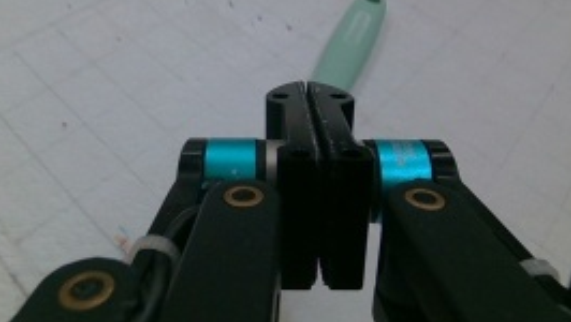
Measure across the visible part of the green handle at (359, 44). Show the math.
Real size ~ 1.8 cm
Opposite edges: (336, 33), (373, 51)
Apparent size = sqrt((373 - 336)**2 + (51 - 33)**2) = 41 px
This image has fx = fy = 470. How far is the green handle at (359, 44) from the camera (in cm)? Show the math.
Depth = focal length * real size / apparent size = 470 * 1.8 / 41 = 20.6 cm
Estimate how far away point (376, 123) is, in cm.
18.4
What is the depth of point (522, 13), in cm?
24.1
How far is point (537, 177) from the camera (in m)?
0.175
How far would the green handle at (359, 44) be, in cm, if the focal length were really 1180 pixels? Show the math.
Depth = focal length * real size / apparent size = 1180 * 1.8 / 41 = 51.8 cm
